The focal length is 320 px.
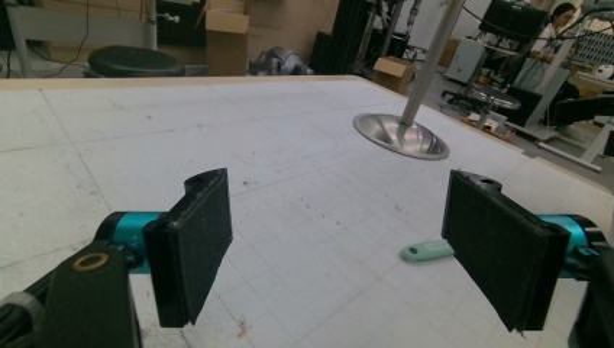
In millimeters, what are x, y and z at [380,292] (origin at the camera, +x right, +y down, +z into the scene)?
(49, 79, 211)

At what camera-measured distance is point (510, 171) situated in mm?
458

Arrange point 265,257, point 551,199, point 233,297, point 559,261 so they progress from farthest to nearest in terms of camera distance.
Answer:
1. point 551,199
2. point 265,257
3. point 233,297
4. point 559,261

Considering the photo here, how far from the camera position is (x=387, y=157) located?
15.76 inches

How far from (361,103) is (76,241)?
0.48 m

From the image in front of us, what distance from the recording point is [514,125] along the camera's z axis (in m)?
3.11

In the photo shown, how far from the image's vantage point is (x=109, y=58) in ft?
3.55

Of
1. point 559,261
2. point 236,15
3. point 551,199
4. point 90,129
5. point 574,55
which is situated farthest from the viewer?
point 574,55

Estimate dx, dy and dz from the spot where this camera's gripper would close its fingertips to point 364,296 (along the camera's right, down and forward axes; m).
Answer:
(0.028, 0.072, 0.091)

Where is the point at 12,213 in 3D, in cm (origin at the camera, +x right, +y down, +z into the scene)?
(-18.7, 2.5, 19.8)

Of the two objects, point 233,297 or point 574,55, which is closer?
point 233,297

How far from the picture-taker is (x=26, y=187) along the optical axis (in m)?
0.22

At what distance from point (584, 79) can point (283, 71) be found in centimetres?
306.4

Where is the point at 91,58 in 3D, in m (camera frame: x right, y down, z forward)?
(-0.727, -0.390, 1.054)

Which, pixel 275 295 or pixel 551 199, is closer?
pixel 275 295

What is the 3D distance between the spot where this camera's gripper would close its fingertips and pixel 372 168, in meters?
0.26

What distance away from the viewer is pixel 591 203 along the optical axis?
1.385 feet

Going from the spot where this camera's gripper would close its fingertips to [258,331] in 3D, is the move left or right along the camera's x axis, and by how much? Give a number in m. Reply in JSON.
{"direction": "left", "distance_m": 0.036}

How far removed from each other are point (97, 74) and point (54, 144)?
97.7 cm

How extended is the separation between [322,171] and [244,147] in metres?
0.09

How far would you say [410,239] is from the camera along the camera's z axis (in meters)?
0.27

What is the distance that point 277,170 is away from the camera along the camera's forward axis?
314 mm

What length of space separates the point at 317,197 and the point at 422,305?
0.12 metres

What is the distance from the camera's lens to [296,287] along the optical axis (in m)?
0.20

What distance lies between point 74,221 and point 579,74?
4.29 m

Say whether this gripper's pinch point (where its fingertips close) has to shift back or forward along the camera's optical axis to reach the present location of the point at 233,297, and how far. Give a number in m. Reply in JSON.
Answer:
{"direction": "forward", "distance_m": 0.069}

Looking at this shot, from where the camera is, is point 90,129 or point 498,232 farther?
point 90,129
